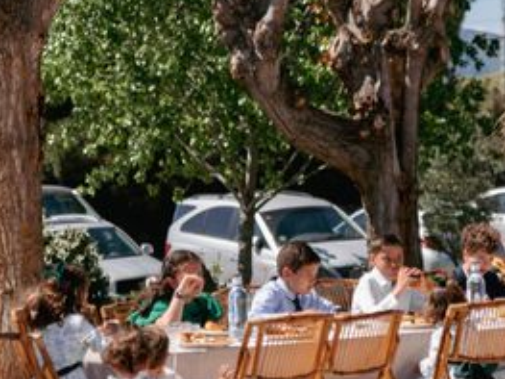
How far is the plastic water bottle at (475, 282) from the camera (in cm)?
952.3
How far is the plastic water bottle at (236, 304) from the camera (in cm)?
866.4
